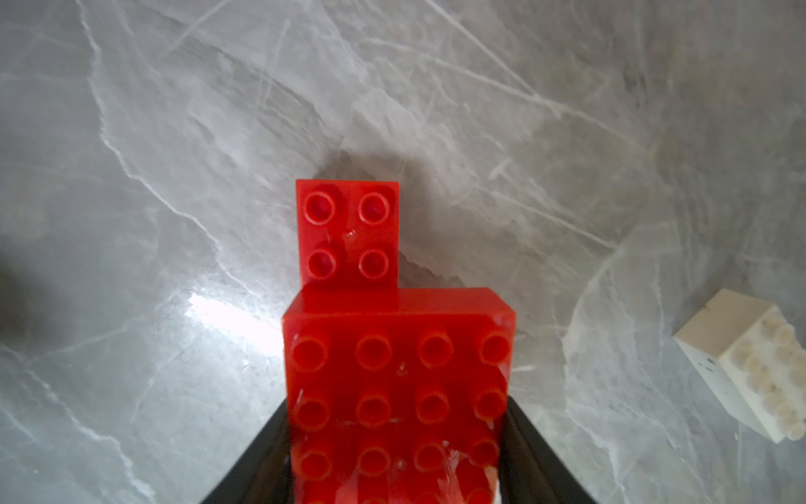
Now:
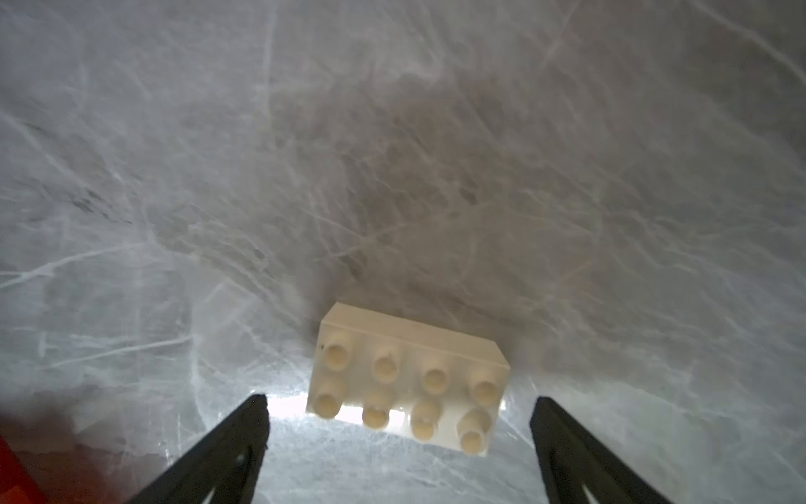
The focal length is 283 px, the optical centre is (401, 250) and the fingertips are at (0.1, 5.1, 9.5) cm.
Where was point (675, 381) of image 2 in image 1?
out of view
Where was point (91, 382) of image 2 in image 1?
[513, 230]
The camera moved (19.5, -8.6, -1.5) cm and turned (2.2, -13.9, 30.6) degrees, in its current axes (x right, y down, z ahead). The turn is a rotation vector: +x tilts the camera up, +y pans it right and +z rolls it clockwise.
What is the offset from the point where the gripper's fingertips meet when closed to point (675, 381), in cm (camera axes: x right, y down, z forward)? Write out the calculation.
Match in image 1: out of view, so can't triangulate
Estimated depth: about 11.1 cm
Right of the camera: about 10.8 cm
Down from the camera: about 4.8 cm
From the fingertips = (right, down, depth) - fingertips = (10.8, 4.8, 11.1) - (0.1, 5.1, 9.5) = (10.7, -0.3, 1.6) cm
Between the fingers? no
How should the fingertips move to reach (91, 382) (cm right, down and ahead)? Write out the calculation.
Match in image 1: (513, 230)
Lens distortion: small
Without the rotation = (513, 230) rotated by (-2.2, 13.9, -30.6) degrees = (570, 158)
Disparity in x = 570 - 91 = 479 px
Pixels from centre = 570 - 401 = 169 px
Depth = (focal length * move right - pixels from centre * move ahead) / disparity = (283 * 19.5 - 169 * (-1.5)) / 479 = (5518.5 - (-253.5)) / 479 = 5772 / 479 = 12.1 cm
Right of the camera: about -13.3 cm
Down from the camera: about 5.2 cm
From the fingertips = (right, down, depth) - fingertips = (-13.3, 5.2, 12.1) - (0.1, 5.1, 9.5) = (-13.4, 0.1, 2.6) cm
Between the fingers? no
